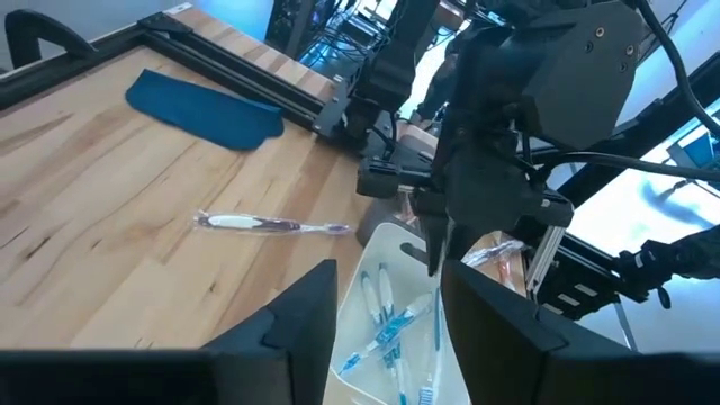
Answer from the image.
For the fingers to line up with the white tray at column 363, row 388, the hand should shift 0.9 cm left.
Aligning the fingers with the white tray at column 363, row 388, as seen in the wrist camera, takes a vertical move of 24.5 cm down.
Projected onto the approach axis, the distance from the fingertips to the white tray at column 363, row 388 comes to 18.7 cm.
